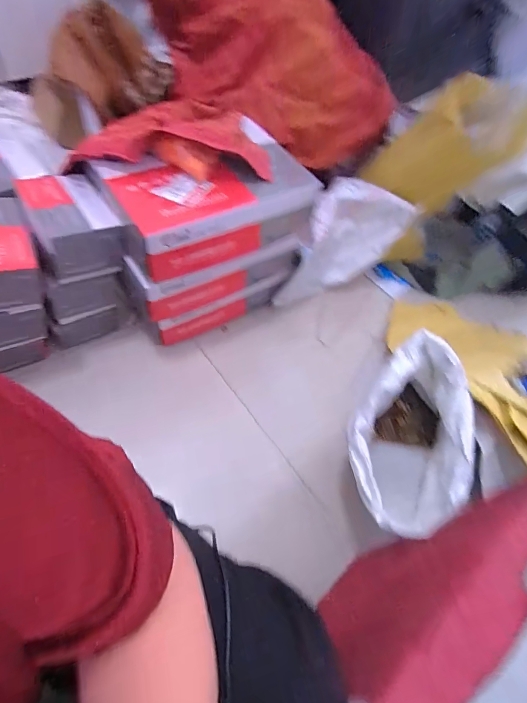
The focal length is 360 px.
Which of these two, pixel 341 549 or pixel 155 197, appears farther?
pixel 341 549

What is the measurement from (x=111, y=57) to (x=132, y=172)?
1.183 ft

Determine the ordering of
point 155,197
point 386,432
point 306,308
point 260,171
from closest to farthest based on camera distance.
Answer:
point 155,197 < point 260,171 < point 386,432 < point 306,308

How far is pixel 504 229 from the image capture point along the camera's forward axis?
1.01 m

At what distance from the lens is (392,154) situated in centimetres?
99.9

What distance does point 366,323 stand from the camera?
1046 mm

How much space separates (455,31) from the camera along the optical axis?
1.19m

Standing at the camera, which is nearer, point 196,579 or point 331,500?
point 196,579

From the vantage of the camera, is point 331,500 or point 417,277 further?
point 417,277

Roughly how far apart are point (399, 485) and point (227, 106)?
0.92 meters

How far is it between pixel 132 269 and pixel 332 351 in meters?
0.56

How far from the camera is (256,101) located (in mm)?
843

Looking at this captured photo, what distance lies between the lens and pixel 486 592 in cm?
32.1

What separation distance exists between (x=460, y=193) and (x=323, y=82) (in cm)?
46.7

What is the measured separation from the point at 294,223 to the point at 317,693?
29.01 inches

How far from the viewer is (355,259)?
1.02 meters

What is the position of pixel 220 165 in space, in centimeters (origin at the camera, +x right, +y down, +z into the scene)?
(-8.0, -34.6, 68.1)

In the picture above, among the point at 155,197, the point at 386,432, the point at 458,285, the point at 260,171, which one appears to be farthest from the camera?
the point at 458,285

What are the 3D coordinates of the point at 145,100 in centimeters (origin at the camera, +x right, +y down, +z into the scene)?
(-28.4, -60.5, 88.0)

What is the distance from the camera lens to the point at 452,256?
1115 mm

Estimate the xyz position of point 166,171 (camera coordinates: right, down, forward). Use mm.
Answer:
(-180, -333, 676)

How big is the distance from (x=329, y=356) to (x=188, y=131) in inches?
24.35

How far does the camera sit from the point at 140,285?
704 millimetres
